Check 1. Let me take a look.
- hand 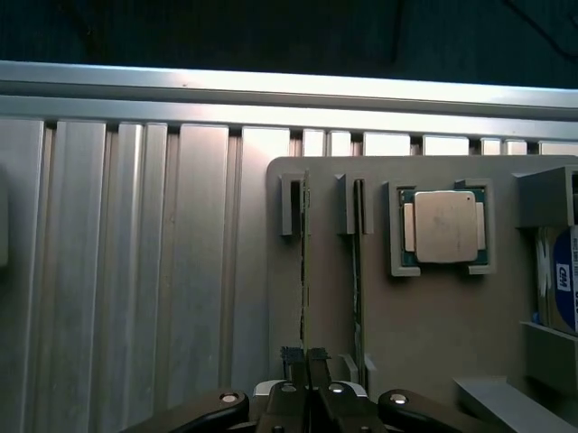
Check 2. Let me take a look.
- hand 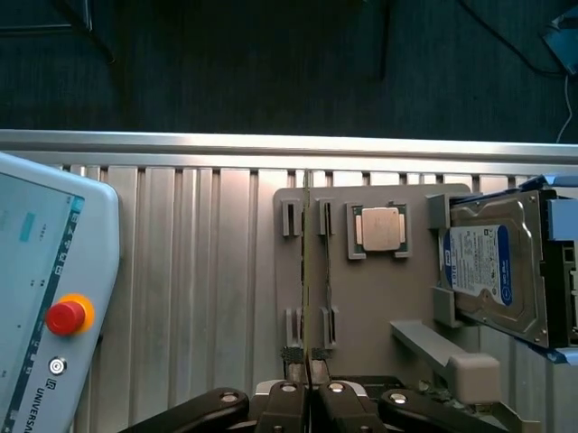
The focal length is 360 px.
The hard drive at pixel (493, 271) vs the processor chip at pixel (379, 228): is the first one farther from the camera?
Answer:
No
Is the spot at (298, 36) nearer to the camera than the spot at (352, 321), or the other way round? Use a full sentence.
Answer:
For the spot at (352, 321) versus the spot at (298, 36), closer to the camera is the spot at (352, 321).
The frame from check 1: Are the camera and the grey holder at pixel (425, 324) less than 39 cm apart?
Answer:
Yes
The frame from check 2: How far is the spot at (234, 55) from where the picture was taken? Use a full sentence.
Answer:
The distance between the lens and the spot at (234, 55) is 123.4 cm.
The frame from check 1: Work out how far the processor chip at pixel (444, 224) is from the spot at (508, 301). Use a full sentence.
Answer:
Going straight from the processor chip at pixel (444, 224) to the spot at (508, 301) covers 7.0 cm.
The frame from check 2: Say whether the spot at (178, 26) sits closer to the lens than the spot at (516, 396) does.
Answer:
No
